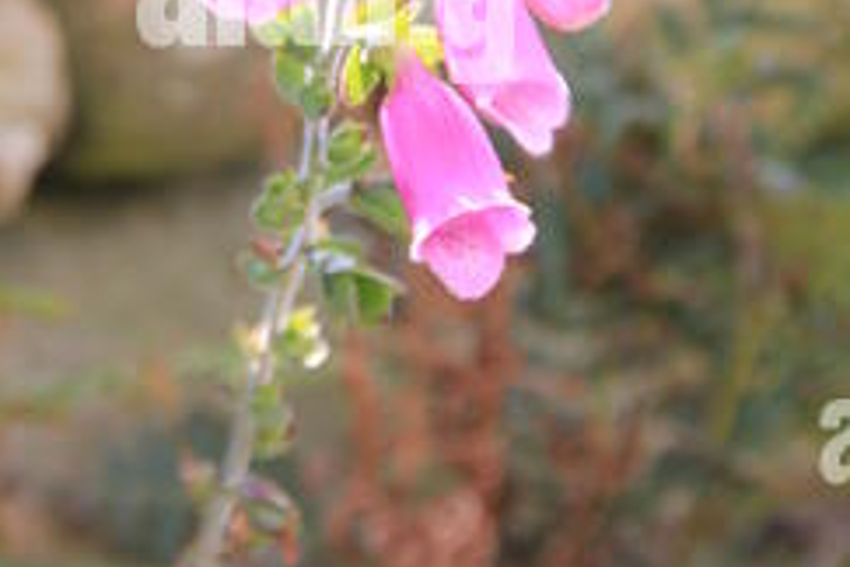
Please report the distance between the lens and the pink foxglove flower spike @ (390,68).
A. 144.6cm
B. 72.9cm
B.
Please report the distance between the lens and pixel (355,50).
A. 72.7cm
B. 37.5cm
A.
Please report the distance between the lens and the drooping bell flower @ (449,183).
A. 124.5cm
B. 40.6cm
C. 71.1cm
C.
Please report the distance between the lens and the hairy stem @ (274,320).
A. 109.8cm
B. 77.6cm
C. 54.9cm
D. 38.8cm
B.
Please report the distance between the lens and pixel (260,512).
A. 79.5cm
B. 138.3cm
A.
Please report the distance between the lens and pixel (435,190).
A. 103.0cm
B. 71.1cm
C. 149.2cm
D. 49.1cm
B.
